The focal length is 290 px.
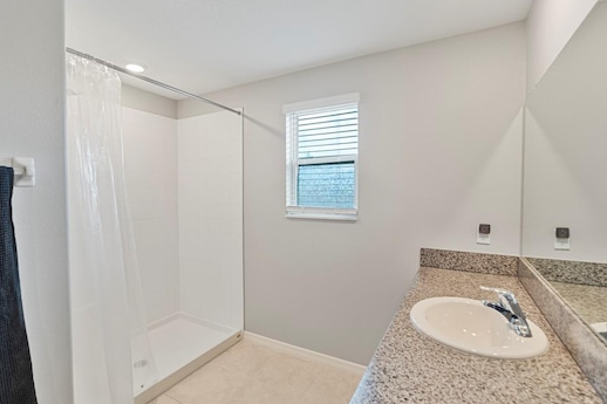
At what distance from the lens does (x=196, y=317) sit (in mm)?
3032

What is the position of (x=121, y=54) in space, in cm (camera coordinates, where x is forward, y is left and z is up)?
(203, 132, 107)

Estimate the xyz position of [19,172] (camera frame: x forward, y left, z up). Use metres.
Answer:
(1.14, 1.17, 0.12)

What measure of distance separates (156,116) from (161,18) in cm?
146

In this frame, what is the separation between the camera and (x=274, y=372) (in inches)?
86.2

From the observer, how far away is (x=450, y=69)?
6.16ft

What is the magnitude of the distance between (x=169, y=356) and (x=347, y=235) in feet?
5.89

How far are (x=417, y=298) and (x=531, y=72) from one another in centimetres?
136

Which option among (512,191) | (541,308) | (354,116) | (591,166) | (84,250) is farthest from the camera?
(354,116)

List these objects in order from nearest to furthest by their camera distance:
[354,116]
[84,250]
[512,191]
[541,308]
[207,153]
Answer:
[541,308], [84,250], [512,191], [354,116], [207,153]

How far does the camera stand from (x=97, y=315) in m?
1.49

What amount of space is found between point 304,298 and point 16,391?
68.4 inches

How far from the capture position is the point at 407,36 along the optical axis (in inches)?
73.8

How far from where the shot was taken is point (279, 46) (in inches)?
76.9

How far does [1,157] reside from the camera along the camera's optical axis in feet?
3.62

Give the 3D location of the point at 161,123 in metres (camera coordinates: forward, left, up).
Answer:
(2.94, 1.49, 0.82)

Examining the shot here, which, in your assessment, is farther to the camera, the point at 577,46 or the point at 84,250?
the point at 84,250

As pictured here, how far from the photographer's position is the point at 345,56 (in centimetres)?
214

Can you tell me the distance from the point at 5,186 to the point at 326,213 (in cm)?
184

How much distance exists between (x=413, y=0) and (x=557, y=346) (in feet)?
5.37

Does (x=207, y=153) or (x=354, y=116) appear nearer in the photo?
(x=354, y=116)

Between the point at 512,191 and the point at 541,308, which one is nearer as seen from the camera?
the point at 541,308

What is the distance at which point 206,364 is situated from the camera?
228 cm
